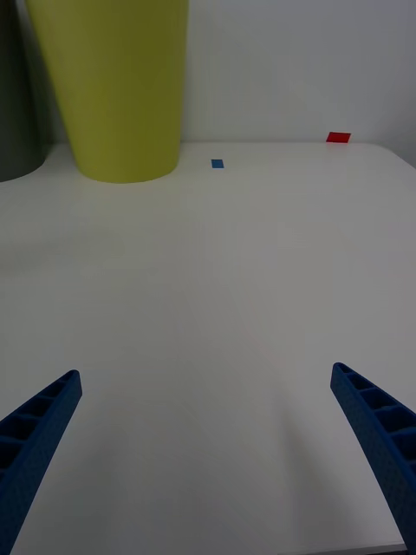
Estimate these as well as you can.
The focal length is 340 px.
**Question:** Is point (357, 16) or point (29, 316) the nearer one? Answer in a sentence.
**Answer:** I'd say point (29, 316).

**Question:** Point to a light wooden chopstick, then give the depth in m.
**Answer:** I can't see the light wooden chopstick here.

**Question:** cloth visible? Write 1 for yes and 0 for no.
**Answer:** 0

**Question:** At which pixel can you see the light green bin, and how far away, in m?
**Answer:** (120, 87), 0.399 m

